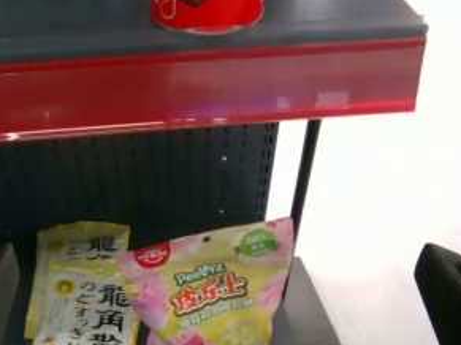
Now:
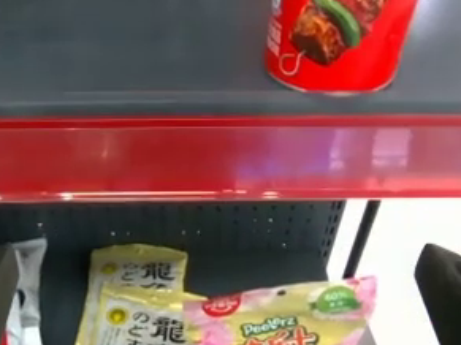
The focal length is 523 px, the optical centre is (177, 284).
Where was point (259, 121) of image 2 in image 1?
[142, 58]
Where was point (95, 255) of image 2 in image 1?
[41, 235]
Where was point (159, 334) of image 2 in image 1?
[105, 300]
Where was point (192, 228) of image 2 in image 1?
[132, 201]
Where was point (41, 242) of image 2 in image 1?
out of view
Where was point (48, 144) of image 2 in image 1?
out of view
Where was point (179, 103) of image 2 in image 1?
[72, 47]
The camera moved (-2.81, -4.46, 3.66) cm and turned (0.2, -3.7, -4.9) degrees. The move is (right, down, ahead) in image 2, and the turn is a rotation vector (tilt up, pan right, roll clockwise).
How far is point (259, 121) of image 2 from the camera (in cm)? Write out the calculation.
Same point in image 1: (142, 58)
Lens distortion: small
With the camera's turn undone = (142, 58) rotated by (-0.2, 3.7, 4.9) degrees = (195, 60)
Shift in x = 195 - 259 = -64 px
Pixels from centre = 195 - 177 = 18 px
Depth = (focal length * move right - pixels from centre * move ahead) / shift = (523 * (-2.81) - 18 * 3.66) / (-64) = (-1469.63 - 65.88) / (-64) = -1535.51 / (-64) = 24.0 cm
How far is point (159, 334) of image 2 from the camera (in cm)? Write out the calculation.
Same point in image 1: (105, 300)
Lens distortion: small
With the camera's turn undone = (105, 300) rotated by (-0.2, 3.7, 4.9) degrees = (138, 297)
Shift in y = 297 - 334 = -37 px
Pixels from centre = 297 - 284 = 13 px
Depth = (focal length * move down - pixels from centre * move ahead) / shift = (523 * (-4.46) - 13 * 3.66) / (-37) = (-2332.58 - 47.58) / (-37) = -2380.16 / (-37) = 64.3 cm
